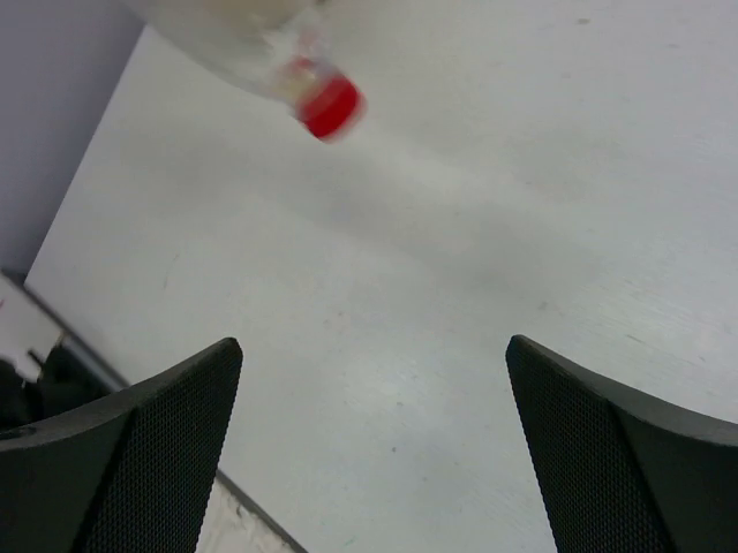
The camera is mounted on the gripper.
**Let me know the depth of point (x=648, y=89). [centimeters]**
Its depth is about 33.1 cm.

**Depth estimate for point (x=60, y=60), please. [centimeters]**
Close to 60.1 cm.

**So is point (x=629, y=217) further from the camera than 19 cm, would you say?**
yes

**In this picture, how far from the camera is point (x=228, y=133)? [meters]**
Around 0.512 m.

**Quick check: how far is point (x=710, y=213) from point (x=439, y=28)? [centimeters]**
About 27.9 cm apart.

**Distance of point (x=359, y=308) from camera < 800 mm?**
yes

